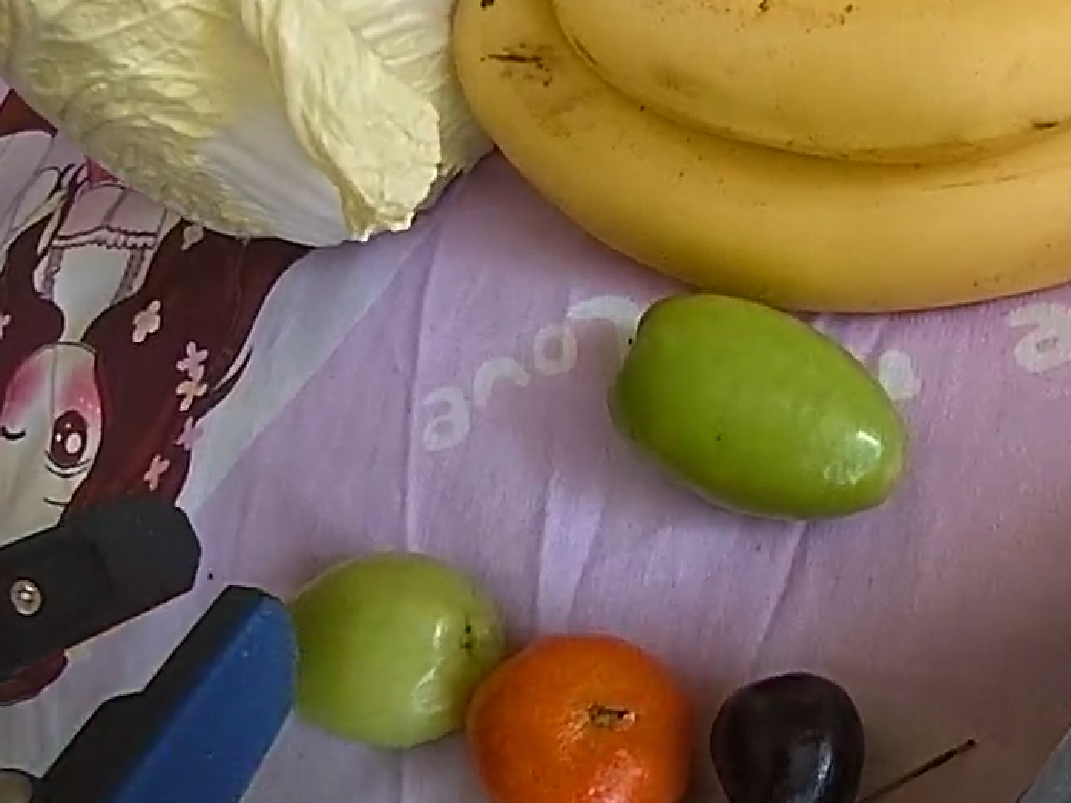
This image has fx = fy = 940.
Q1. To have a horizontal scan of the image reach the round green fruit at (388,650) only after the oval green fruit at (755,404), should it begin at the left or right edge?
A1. right

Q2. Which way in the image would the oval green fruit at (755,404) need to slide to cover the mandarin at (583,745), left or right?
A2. left

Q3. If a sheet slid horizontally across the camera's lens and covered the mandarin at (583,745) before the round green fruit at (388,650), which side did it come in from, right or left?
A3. right

